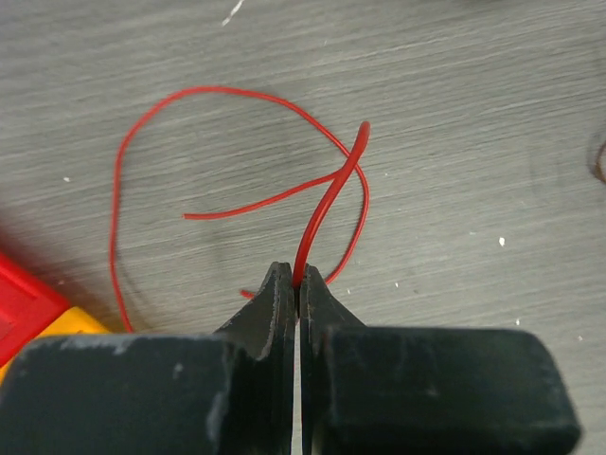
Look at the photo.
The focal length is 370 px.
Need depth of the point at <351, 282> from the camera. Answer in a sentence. The point at <351, 282> is at a depth of 26.4 centimeters.
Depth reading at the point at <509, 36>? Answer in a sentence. The point at <509, 36> has a depth from the camera of 24.4 centimeters.
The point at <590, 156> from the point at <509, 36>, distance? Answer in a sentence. Going straight from the point at <590, 156> to the point at <509, 36> covers 10.0 centimeters.
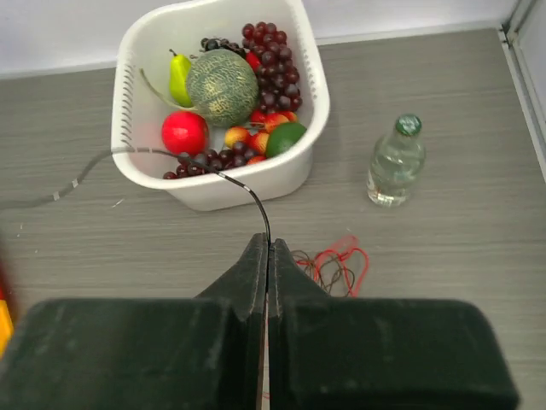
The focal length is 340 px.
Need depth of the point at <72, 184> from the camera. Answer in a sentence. The point at <72, 184> is at a depth of 60.9 centimeters.
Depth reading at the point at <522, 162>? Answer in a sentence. The point at <522, 162> has a depth from the camera of 49.2 centimeters.
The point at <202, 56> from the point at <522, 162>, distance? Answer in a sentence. Going straight from the point at <202, 56> to the point at <522, 162> covers 50.8 centimeters.
